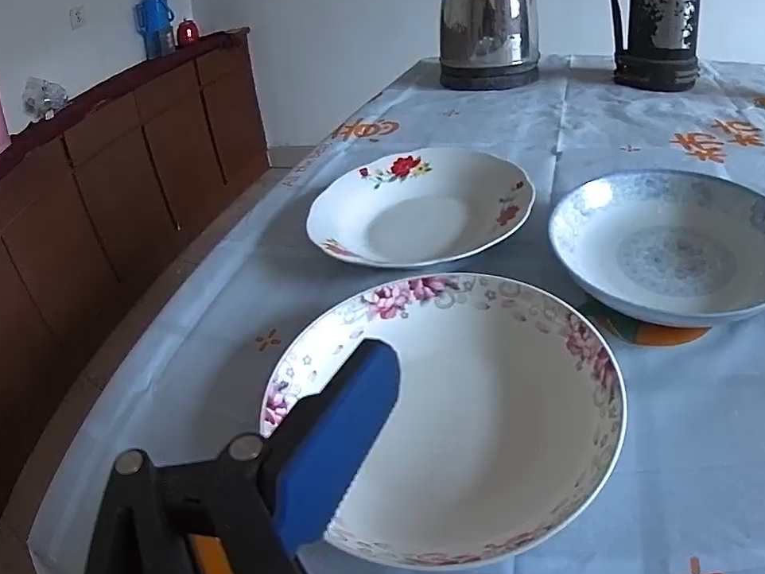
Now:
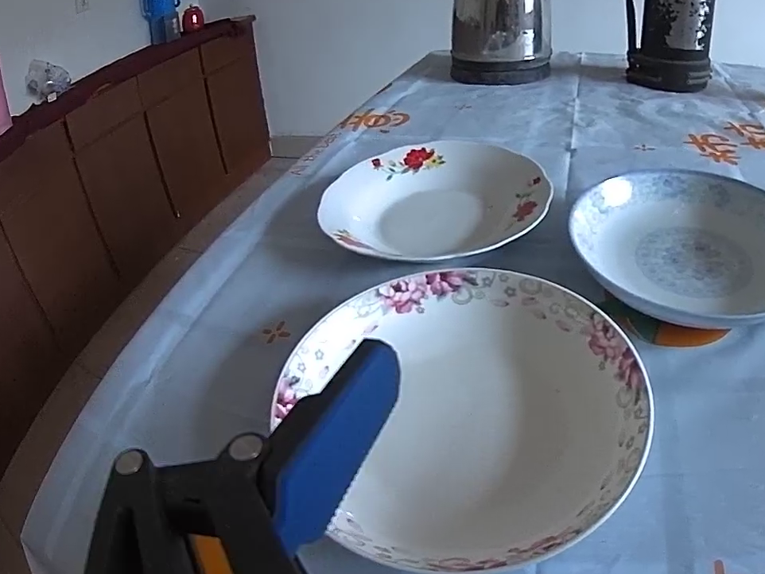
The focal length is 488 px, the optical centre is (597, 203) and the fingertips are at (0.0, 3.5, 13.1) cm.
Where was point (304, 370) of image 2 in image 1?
[293, 375]
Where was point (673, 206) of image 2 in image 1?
[657, 206]
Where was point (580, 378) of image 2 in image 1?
[557, 377]
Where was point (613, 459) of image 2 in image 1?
[587, 457]
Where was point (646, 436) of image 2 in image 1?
[618, 433]
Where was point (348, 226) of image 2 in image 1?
[336, 235]
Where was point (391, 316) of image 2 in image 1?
[376, 321]
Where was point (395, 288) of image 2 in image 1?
[379, 294]
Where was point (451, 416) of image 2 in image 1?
[433, 416]
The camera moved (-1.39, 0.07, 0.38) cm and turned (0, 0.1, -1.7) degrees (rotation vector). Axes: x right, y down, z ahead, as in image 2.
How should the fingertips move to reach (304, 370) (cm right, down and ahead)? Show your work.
Match in image 1: (293, 375)
Lens distortion: too large to triangulate
Depth by eye ≈ 19.3 cm
Right of the camera ≈ -14.0 cm
Down from the camera ≈ 8.0 cm
Offset = (right, down, depth) - fingertips = (-14.0, 8.0, 19.3) - (0.0, 3.5, 13.1) = (-14.0, 4.5, 6.2) cm
Is that point where the fingertips would close? no
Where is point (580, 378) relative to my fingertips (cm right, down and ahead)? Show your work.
Match in image 1: (557, 377)
Lens distortion: small
Without the rotation = (557, 377) rotated by (0, -0.1, 1.7) degrees = (551, 376)
Shift in x = 551 - 580 = -29 px
Pixels from centre = 551 - 597 = -46 px
Depth = (focal length × move right - pixels from centre × move ahead) / shift = (488 × (-1.39) - (-46) × 0.38) / (-29) = (-678.32 - (-17.48)) / (-29) = -660.84 / (-29) = 22.8 cm
Right of the camera ≈ -0.8 cm
Down from the camera ≈ 8.5 cm
Offset = (right, down, depth) - fingertips = (-0.8, 8.5, 22.8) - (0.0, 3.5, 13.1) = (-0.8, 5.0, 9.7) cm
Is that point where the fingertips would close? no
